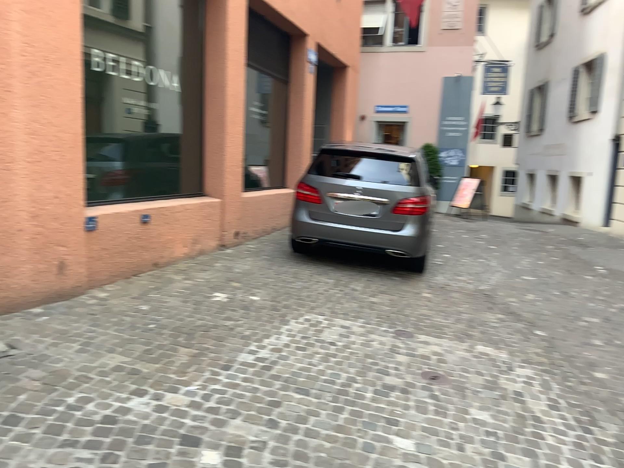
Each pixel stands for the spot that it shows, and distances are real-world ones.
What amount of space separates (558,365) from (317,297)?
211 centimetres

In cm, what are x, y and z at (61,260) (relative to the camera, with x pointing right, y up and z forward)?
(-188, -20, 395)

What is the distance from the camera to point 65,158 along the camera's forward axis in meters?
3.86

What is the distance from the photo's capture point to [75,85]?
3.84 meters

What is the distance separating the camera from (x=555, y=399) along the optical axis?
11.1ft

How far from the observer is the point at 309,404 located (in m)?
2.88

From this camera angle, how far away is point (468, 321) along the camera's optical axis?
4773mm

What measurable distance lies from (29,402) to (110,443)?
0.52 metres

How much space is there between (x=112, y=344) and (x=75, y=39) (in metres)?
2.23

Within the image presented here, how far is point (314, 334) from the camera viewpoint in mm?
3986

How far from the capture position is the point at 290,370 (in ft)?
10.8

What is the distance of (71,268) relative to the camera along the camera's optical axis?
13.3 feet

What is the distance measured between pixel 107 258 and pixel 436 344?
2.86m

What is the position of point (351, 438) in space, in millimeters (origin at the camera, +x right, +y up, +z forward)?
(222, -1029, 2605)

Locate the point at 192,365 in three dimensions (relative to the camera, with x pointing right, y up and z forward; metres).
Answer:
(-0.70, -0.81, 3.18)

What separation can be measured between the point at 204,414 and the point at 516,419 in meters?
1.81

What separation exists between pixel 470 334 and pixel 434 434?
1841 millimetres

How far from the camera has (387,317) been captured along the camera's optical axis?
464 cm
